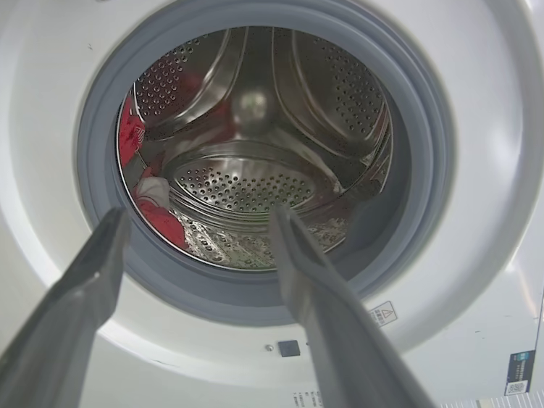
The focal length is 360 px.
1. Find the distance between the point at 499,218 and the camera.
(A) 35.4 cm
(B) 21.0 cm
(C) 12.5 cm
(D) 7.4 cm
A
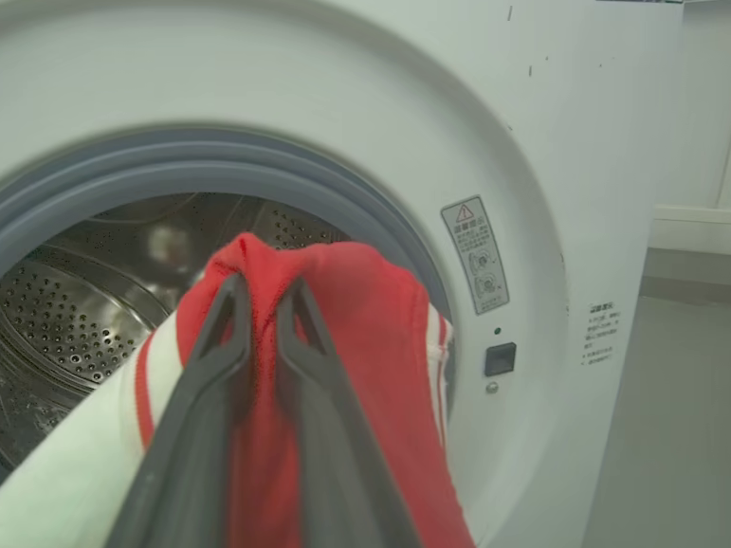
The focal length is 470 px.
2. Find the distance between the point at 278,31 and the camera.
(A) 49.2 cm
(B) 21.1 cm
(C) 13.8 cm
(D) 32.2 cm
B
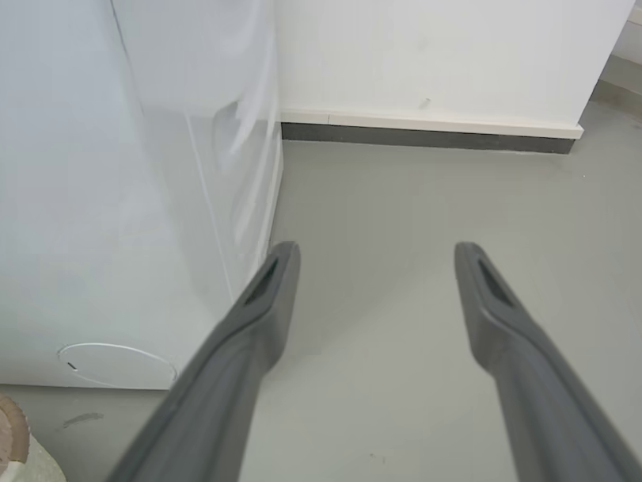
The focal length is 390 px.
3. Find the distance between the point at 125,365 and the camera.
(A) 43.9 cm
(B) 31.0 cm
A
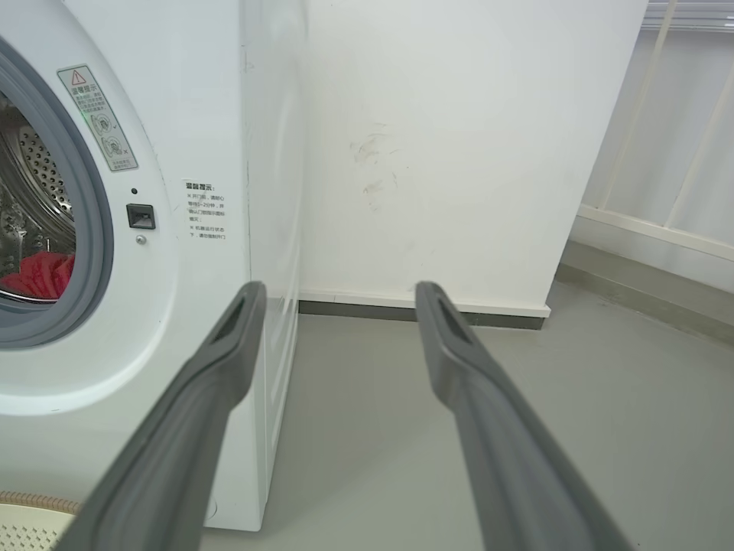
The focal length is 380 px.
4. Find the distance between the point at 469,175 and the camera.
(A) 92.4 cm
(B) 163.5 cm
A
